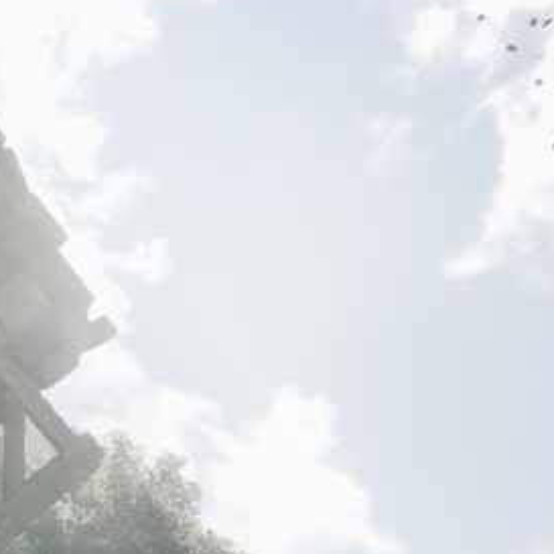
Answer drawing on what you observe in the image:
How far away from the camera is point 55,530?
16657mm

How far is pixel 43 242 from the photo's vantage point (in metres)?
8.00

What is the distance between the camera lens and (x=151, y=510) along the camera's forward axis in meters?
15.2

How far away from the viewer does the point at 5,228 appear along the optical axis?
7.84 metres

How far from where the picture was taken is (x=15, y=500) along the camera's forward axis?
17.4 feet

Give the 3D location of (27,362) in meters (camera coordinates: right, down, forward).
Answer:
(-3.04, 1.07, 7.58)

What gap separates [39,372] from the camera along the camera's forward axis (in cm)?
752

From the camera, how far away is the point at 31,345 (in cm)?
765

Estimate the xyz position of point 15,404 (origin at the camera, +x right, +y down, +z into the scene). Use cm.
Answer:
(-239, 118, 562)

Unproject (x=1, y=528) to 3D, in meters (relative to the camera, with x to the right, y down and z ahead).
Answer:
(-2.39, 2.18, 5.19)

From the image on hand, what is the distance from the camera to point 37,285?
7.88 metres

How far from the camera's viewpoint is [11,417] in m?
5.58
